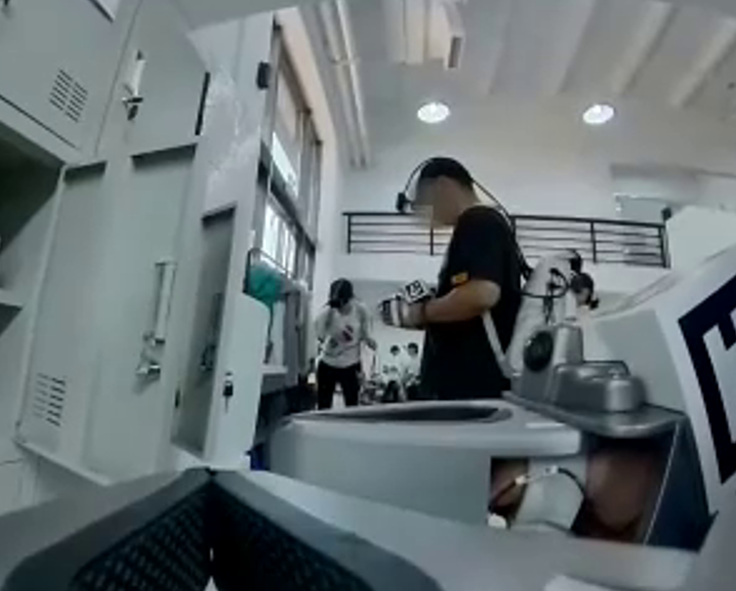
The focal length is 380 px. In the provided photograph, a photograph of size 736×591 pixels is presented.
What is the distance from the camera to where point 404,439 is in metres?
0.112

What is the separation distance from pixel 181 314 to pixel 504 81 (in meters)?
6.678

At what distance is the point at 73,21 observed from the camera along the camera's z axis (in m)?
0.385

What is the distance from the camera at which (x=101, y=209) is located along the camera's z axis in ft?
1.290

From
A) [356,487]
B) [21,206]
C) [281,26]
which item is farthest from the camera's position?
[281,26]

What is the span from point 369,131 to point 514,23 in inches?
120.27

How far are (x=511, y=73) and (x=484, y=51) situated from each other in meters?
0.625

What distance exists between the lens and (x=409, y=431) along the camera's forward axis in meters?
0.115

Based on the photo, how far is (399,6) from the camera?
14.281ft

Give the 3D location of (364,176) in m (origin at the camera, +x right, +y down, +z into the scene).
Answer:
(-0.001, -2.151, 6.930)

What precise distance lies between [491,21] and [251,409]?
560.4 centimetres

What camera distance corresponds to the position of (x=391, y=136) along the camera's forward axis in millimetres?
6871

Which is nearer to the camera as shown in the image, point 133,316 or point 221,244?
point 133,316

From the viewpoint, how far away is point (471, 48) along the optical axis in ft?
16.648

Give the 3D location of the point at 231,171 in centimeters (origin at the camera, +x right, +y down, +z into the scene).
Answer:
(-39.8, -38.8, 107.7)

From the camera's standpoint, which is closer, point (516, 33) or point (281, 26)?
point (281, 26)

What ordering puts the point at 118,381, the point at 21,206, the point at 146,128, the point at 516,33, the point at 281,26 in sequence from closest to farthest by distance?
1. the point at 118,381
2. the point at 21,206
3. the point at 146,128
4. the point at 281,26
5. the point at 516,33

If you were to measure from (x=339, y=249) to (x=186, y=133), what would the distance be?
5.924 m

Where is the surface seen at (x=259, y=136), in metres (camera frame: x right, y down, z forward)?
(-0.375, -0.601, 1.315)

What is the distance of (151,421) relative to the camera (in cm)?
34.0

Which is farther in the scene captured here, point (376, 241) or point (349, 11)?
point (376, 241)

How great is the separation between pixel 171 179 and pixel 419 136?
7032 mm

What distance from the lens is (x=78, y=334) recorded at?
1.199 ft
